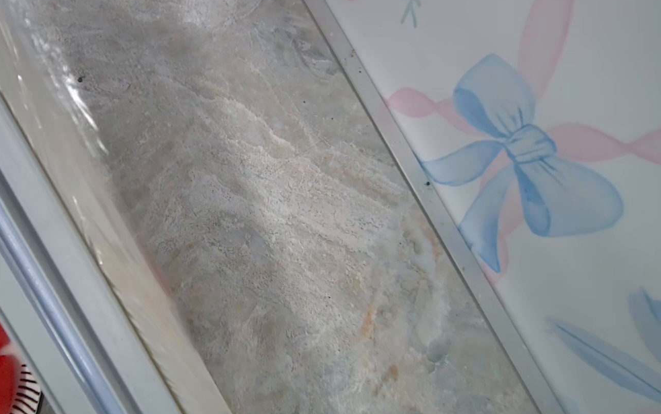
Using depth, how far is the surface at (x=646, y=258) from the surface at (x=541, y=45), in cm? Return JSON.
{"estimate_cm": 14.8}
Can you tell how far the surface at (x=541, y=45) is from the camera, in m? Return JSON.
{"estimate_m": 0.279}
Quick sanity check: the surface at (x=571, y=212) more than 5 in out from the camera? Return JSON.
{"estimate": true}
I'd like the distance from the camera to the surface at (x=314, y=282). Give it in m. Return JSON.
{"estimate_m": 0.291}
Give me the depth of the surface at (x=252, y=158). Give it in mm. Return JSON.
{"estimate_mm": 297}
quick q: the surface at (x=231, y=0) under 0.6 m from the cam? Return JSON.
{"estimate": true}
